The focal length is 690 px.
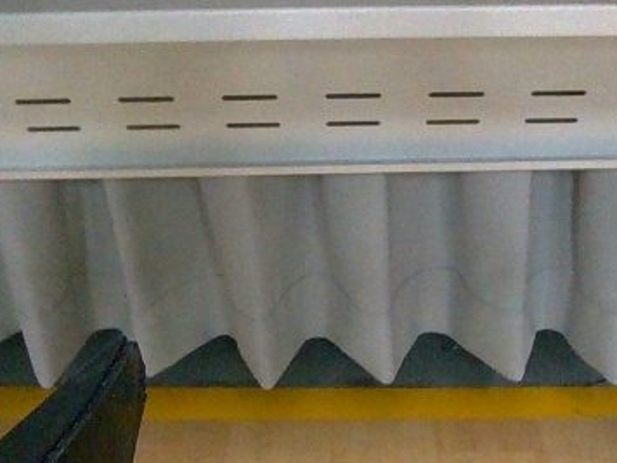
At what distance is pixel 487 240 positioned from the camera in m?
0.701

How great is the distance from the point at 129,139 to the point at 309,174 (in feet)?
0.599

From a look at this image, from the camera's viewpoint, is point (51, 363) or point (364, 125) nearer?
point (364, 125)

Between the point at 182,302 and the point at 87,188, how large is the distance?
6.43 inches

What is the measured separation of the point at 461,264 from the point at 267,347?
0.234 metres

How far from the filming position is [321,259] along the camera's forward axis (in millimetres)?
764

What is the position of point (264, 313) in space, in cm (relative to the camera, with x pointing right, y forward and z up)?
(-4.7, 75.4, -8.7)

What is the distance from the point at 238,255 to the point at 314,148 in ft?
0.489

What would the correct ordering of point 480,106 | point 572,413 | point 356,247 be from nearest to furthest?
point 480,106 → point 356,247 → point 572,413

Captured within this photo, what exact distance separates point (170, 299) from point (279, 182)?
18.7cm

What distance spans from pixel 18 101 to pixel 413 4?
355 mm

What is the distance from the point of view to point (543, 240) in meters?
0.730

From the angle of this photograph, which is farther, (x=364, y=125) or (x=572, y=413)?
(x=572, y=413)

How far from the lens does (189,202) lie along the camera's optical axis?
734 mm

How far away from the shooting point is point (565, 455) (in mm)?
775

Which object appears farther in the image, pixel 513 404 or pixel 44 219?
pixel 513 404

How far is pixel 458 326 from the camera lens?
79.2 centimetres

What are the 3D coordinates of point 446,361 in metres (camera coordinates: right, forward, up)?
(0.172, 0.867, -0.162)

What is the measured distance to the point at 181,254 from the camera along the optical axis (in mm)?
760

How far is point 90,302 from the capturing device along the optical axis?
0.799 m

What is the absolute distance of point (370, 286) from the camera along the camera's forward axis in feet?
2.399

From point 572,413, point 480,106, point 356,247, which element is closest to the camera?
point 480,106

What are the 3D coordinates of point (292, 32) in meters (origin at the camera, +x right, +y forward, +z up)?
(-0.011, 0.465, 0.136)
